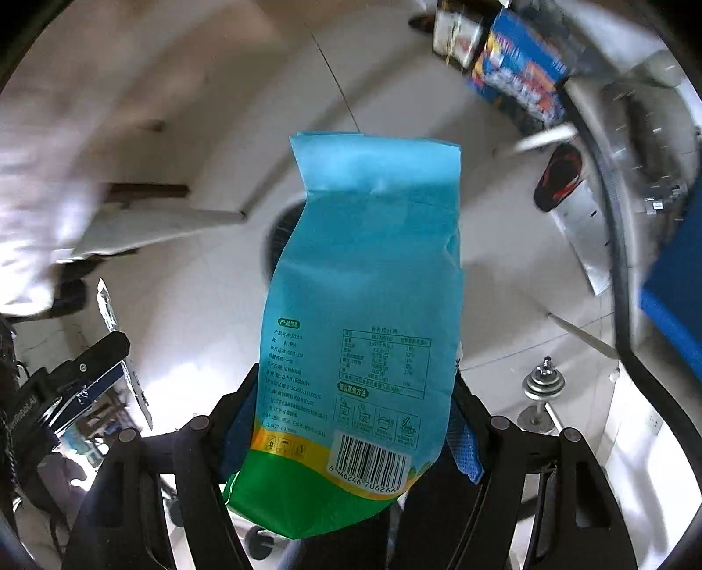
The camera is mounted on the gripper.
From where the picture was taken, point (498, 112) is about 51.0 cm away.
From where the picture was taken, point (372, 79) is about 55.0 cm away.
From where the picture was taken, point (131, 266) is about 85.3 cm away.
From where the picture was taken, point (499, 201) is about 57.4 cm away.
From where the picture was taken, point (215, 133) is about 66.3 cm away.
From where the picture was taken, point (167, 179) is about 73.2 cm away.
